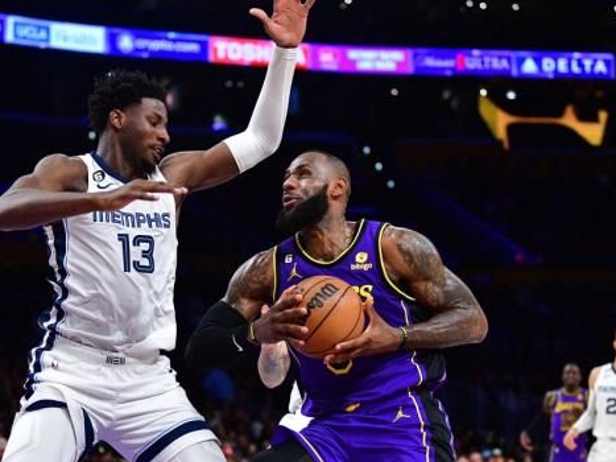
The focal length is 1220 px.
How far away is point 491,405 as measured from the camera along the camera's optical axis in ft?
68.7

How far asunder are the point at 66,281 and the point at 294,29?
5.56 ft

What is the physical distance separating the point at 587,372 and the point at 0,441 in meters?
13.7

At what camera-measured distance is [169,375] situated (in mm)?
5459

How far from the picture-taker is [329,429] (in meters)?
5.48

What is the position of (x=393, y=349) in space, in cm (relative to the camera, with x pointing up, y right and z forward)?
(-52, 37, 533)

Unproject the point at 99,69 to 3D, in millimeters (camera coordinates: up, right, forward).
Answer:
(3821, -4928, 28793)

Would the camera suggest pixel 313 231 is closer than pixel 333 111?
Yes

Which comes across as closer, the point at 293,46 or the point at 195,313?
the point at 293,46

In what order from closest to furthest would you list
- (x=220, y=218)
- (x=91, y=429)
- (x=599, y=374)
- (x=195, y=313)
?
(x=91, y=429) → (x=599, y=374) → (x=195, y=313) → (x=220, y=218)

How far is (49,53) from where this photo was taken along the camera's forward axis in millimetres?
26894

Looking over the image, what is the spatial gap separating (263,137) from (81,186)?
40.6 inches

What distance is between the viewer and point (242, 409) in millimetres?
19898

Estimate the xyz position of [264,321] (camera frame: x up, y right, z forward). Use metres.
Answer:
(-0.38, -0.19, 5.18)

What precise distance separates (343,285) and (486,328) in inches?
30.0

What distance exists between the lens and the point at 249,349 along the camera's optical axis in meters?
5.73

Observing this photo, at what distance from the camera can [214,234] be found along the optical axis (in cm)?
2887

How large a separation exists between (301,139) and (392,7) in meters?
4.73

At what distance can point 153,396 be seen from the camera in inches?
208

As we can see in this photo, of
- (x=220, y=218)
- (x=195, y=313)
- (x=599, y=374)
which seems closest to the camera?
(x=599, y=374)

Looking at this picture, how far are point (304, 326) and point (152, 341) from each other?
2.29ft

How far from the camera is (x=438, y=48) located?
30.0 meters

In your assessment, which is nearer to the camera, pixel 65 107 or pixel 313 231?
pixel 313 231
